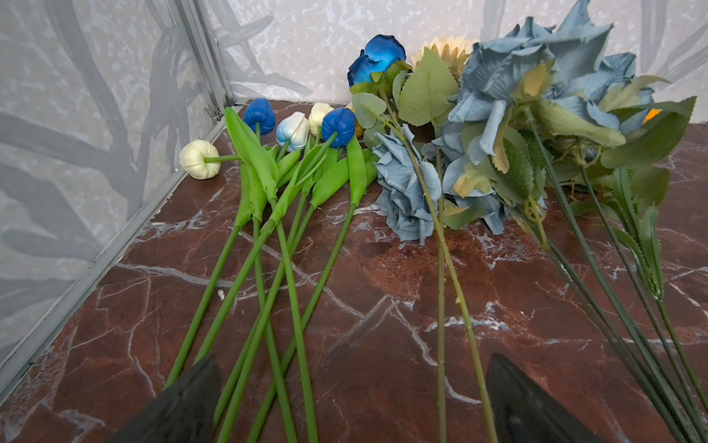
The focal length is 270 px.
Estimate how far from the lens point (180, 133) is. Report lengths in cm. Return JSON. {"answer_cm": 37.9}
Give the depth of point (641, 423) relative to the camera. Report lengths in cm. Return JSON. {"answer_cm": 15.1}
The cream sunflower seen at (444, 51) is less than 10 cm from camera, true? Return JSON. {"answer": false}
Point (195, 21) — depth? Report lengths in cm. Return JSON. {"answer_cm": 35.5}
how far is point (180, 133) from point (641, 423) in real life
Report lengths in cm. Return JSON. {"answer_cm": 51.3}
how far between the cream sunflower seen at (444, 51) and point (195, 21)
Report lengths in cm. Return JSON. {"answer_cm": 32.7}
